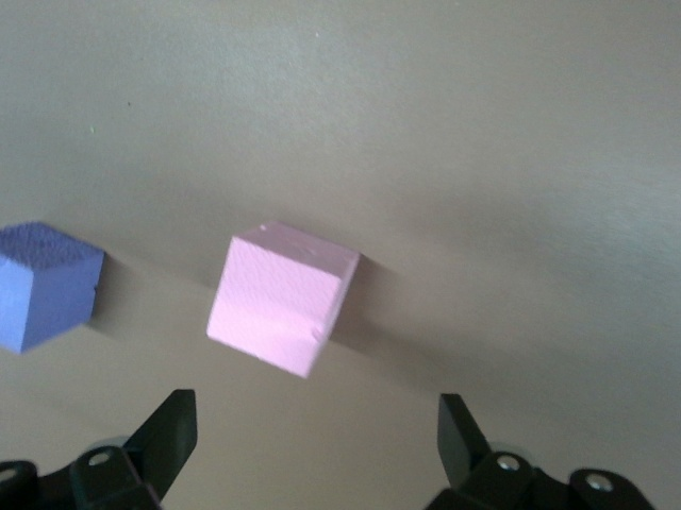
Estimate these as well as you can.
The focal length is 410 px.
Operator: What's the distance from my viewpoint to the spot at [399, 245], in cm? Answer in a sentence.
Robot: It's roughly 25.6 cm from the lens.
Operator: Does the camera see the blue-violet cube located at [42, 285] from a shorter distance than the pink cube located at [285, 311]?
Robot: No
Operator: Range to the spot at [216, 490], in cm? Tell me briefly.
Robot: Maybe 33.3 cm.
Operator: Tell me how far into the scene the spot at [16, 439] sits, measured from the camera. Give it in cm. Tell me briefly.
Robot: About 35.9 cm from the camera.
